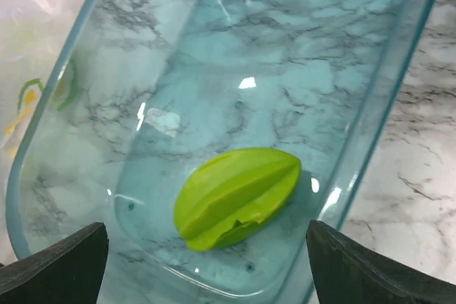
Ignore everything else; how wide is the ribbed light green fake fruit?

5.8 cm

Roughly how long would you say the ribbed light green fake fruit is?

9.4 cm

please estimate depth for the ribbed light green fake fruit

23.7 cm

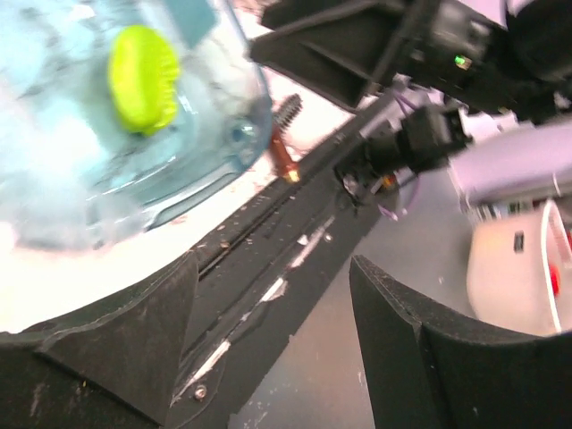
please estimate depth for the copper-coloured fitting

40.9 cm

